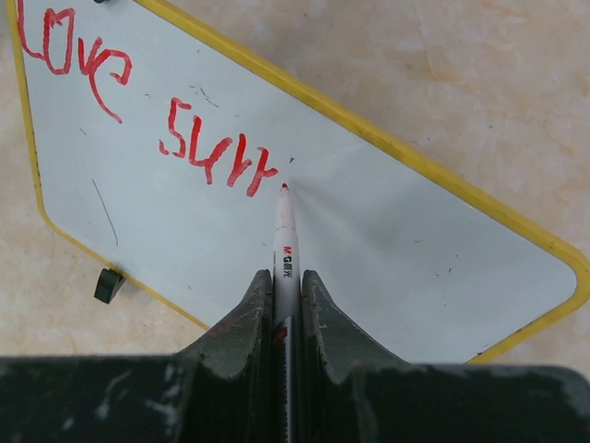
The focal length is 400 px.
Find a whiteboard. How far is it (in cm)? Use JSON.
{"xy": [453, 279], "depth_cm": 19.0}
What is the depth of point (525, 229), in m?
0.161
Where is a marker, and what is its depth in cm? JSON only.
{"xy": [287, 306], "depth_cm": 10.6}
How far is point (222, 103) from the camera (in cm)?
17.9
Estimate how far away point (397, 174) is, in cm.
17.0
